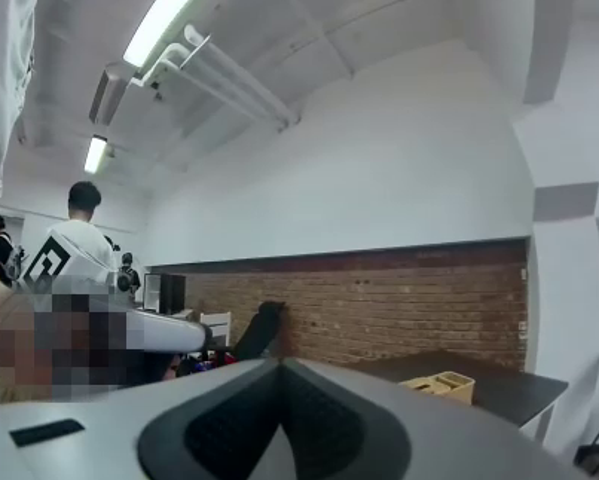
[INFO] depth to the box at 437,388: 550 millimeters
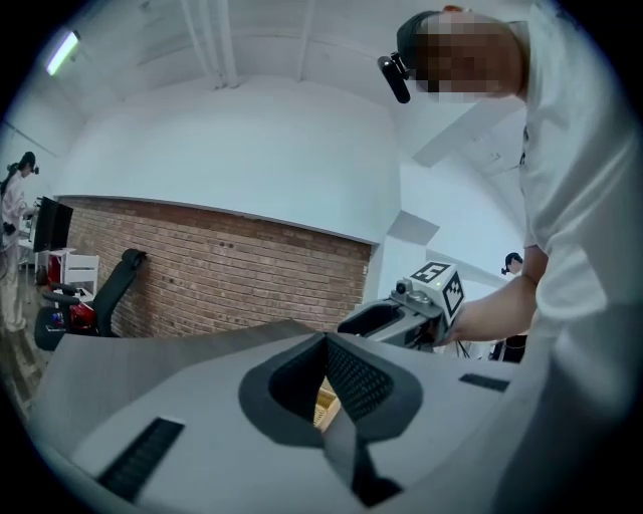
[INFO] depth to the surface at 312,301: 1079 millimeters
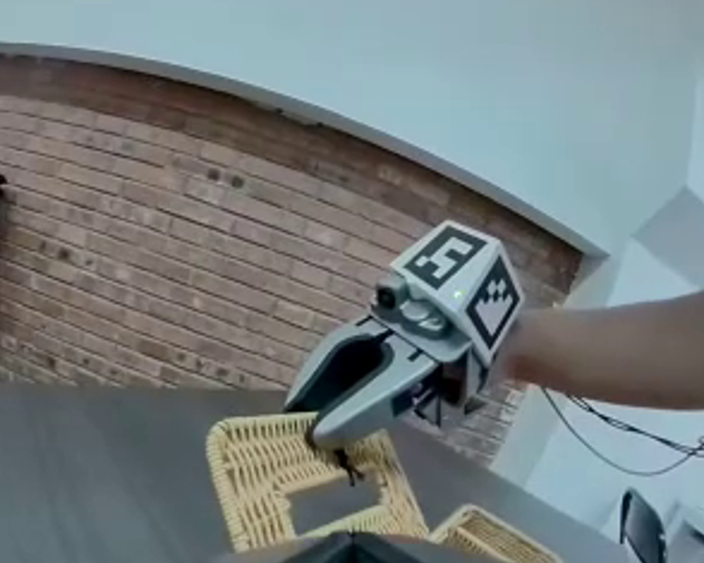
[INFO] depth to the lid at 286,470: 198 millimeters
